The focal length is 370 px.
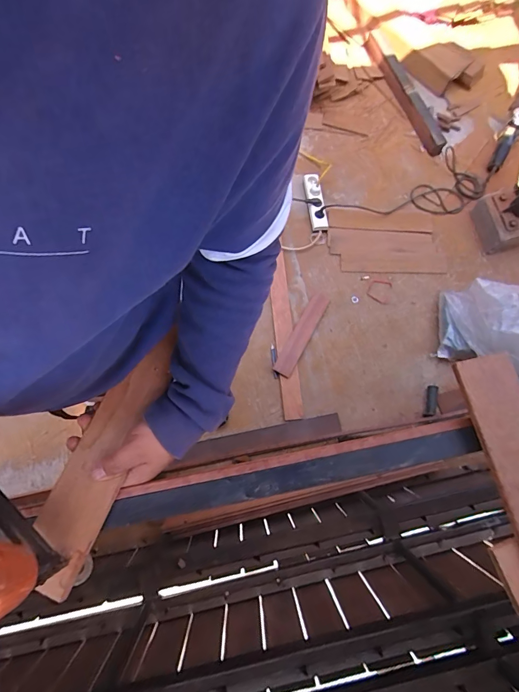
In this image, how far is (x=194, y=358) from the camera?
0.409m

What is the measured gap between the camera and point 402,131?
1.460 metres

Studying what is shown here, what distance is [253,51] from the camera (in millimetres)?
182

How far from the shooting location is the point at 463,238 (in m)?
1.355

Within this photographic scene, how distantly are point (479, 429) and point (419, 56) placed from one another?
1740 millimetres

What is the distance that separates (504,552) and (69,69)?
0.533m

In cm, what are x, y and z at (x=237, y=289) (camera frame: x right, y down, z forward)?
(-2.4, -6.0, 39.2)

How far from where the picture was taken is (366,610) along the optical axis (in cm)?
73.2

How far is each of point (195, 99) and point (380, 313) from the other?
48.26 inches

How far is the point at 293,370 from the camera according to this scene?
1.256m

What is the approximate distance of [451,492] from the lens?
109.3cm

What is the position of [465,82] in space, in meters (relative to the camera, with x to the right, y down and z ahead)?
(0.808, -1.031, 1.449)

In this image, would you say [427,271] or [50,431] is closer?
[50,431]

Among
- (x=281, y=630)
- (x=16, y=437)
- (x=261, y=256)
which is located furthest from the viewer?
(x=16, y=437)

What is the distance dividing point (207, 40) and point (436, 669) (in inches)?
32.35

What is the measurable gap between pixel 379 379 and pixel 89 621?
41.02 inches

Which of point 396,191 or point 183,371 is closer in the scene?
point 183,371

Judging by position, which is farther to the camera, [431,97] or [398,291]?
[431,97]

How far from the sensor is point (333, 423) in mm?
1205

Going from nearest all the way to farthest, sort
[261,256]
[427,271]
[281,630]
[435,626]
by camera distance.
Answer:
[261,256]
[435,626]
[281,630]
[427,271]

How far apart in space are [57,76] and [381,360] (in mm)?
1259

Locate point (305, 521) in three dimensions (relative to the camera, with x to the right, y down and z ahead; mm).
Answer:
(138, 529, 1117)

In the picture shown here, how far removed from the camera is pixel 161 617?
81.1 cm
